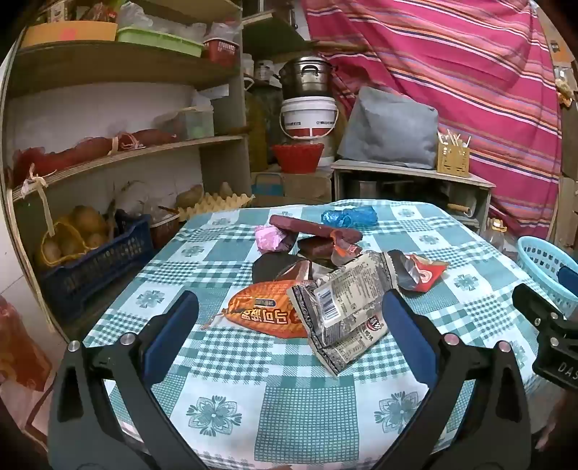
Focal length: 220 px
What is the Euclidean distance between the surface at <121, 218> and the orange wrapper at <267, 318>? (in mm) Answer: Looks like 629 millimeters.
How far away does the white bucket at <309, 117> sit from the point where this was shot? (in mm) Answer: It's about 1013 millimeters away.
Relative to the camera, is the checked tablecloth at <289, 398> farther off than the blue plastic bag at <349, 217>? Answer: No
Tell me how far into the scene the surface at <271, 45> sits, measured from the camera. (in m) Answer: Looks like 0.960 meters.
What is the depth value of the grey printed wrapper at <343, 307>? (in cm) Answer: Its depth is about 19.3 centimeters.
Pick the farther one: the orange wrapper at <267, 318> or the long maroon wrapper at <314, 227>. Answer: The long maroon wrapper is the more distant one.
